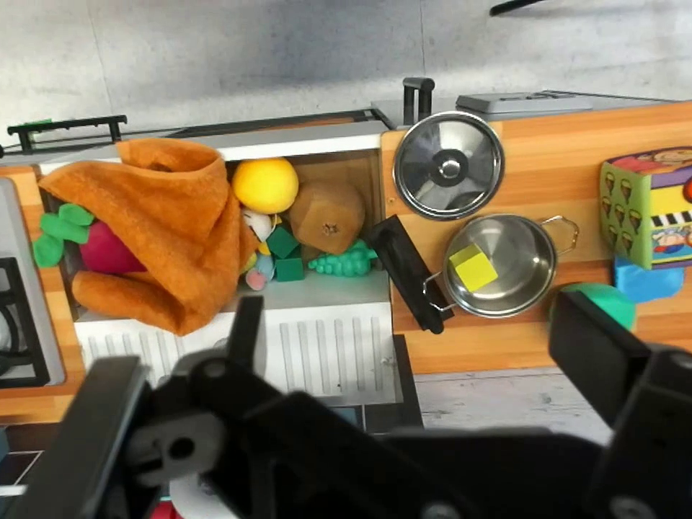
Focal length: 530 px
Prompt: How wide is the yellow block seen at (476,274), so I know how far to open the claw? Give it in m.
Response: The yellow block seen at (476,274): about 0.032 meters.

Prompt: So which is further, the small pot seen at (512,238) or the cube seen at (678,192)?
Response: The small pot is further away.

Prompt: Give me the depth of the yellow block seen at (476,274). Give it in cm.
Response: The yellow block seen at (476,274) sits about 49.3 centimeters away.

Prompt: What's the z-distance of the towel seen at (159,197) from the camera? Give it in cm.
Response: Looks like 49.4 centimeters.

